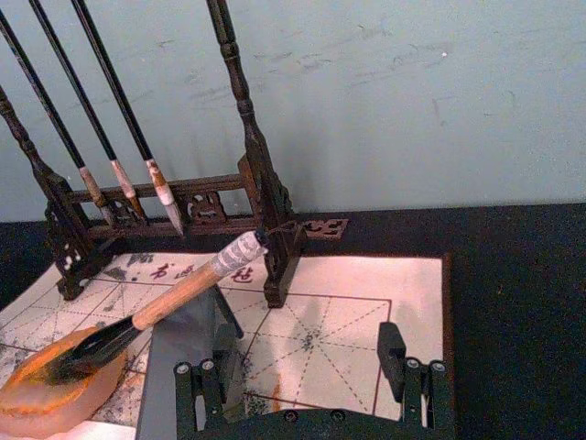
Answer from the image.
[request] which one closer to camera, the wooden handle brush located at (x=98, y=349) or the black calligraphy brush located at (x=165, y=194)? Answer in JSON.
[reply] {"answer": "wooden handle brush"}
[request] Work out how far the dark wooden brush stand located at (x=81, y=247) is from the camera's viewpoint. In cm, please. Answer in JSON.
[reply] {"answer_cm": 41.2}
